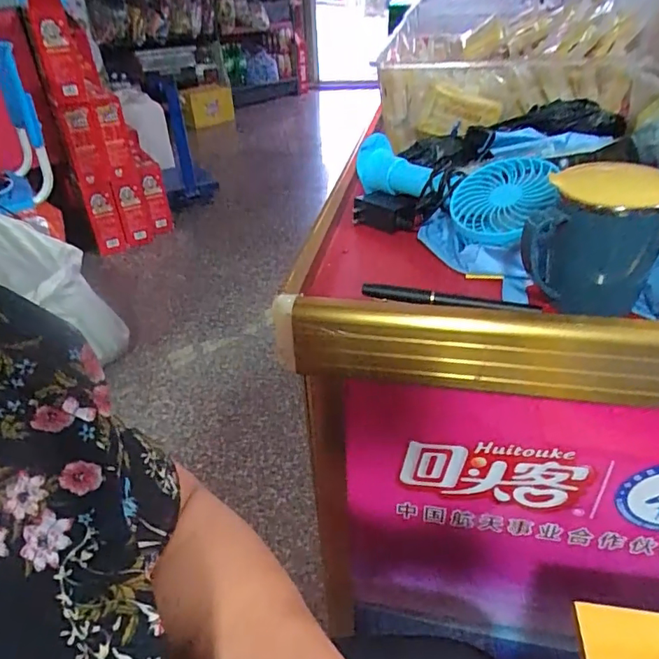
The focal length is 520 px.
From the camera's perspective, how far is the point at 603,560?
20.40 inches

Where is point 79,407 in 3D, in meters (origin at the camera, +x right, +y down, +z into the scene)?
(-0.099, 0.031, 0.205)

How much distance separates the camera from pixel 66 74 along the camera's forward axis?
5.076ft

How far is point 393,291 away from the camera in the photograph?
427mm

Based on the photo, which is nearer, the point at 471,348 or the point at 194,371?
the point at 471,348

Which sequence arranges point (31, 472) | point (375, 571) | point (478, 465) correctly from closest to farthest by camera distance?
point (31, 472) → point (478, 465) → point (375, 571)

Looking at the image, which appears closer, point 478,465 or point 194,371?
point 478,465

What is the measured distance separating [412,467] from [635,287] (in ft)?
0.825

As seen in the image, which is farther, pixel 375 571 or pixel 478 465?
pixel 375 571

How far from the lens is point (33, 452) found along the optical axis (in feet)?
0.654

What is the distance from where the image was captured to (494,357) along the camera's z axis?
0.388m

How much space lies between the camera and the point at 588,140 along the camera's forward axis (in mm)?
556

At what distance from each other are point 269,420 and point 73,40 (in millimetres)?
1232

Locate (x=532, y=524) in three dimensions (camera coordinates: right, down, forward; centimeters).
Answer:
(20.1, 19.3, 51.3)

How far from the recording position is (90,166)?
1.671 meters

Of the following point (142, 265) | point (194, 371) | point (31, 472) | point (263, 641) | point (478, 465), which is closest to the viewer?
point (31, 472)

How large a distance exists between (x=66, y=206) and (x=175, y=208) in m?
0.558

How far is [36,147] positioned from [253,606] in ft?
4.927

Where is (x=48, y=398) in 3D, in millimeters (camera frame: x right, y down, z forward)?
(-110, 27, 203)

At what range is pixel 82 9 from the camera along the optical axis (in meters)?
1.765

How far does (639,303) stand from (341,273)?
254 millimetres

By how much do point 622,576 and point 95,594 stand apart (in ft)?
1.727

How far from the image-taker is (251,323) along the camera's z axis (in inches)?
60.56
